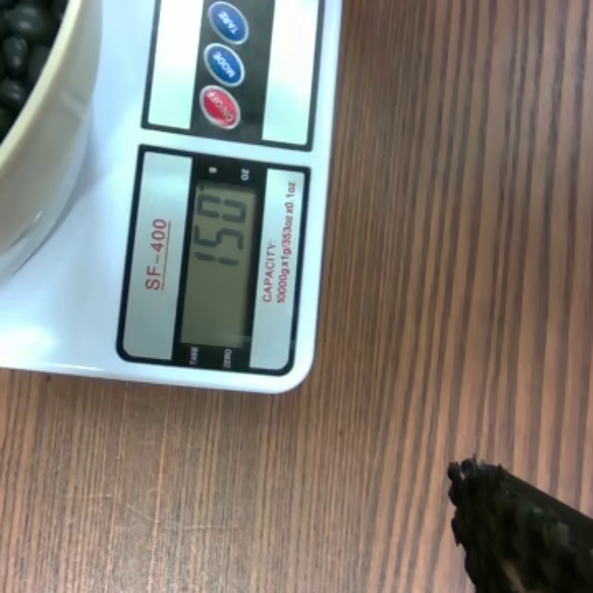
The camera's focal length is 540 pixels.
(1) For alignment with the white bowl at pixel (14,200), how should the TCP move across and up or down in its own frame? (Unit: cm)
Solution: Move the gripper 3.8 centimeters left and 4.4 centimeters up.
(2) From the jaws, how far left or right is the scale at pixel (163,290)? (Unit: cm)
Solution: Probably 1.7 centimeters left.
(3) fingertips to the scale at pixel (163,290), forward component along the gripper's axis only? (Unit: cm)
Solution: 8.0 centimeters forward.
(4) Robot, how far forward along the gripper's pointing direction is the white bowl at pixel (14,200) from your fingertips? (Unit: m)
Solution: 0.028 meters more.
